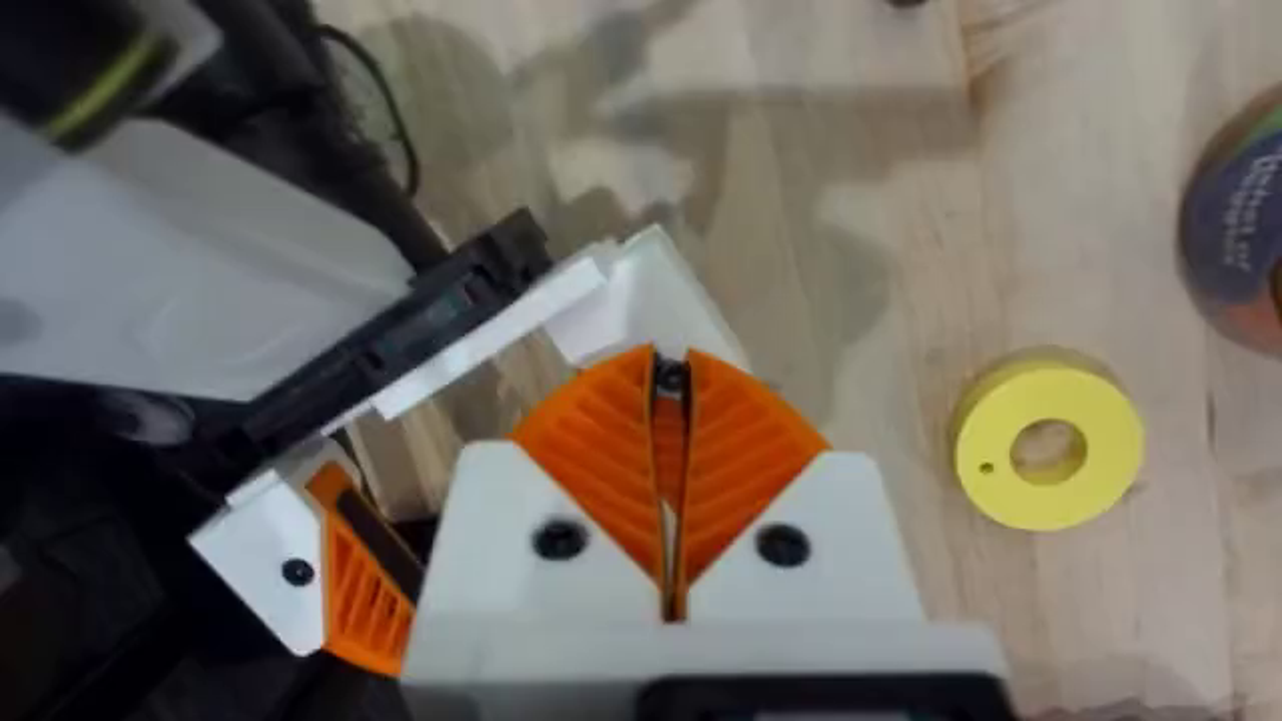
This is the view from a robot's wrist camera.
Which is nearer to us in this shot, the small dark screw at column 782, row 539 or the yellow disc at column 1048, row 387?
the small dark screw
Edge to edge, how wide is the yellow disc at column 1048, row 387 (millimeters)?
86 mm
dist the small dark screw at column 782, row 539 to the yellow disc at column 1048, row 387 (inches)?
10.8 in
